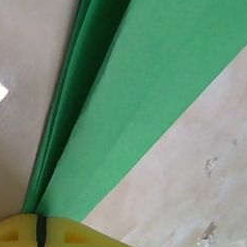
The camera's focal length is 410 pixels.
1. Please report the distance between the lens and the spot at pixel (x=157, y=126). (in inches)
4.6 in
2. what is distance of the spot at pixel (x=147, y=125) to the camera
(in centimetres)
11.3 cm
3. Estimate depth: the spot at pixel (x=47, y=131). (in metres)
0.086 m
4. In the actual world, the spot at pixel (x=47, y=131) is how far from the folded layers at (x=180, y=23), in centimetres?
4.4 cm
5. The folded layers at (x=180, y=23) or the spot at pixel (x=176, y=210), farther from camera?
The spot at pixel (x=176, y=210)
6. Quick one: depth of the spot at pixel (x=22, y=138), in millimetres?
82 mm
